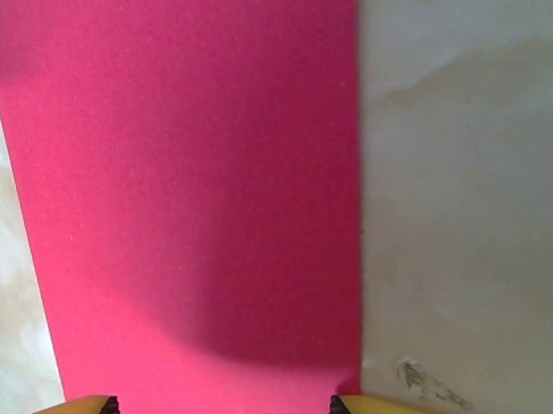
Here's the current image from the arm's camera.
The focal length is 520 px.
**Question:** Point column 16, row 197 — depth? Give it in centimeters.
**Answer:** Looks like 13.3cm.

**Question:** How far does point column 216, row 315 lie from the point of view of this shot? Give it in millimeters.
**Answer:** Looks like 105mm.

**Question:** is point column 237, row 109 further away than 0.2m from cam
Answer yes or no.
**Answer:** No.

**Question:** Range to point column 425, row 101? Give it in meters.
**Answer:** 0.072m or so.

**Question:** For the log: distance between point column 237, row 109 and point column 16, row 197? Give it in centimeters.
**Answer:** About 7.9cm.

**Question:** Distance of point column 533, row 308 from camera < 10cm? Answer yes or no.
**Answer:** Yes.

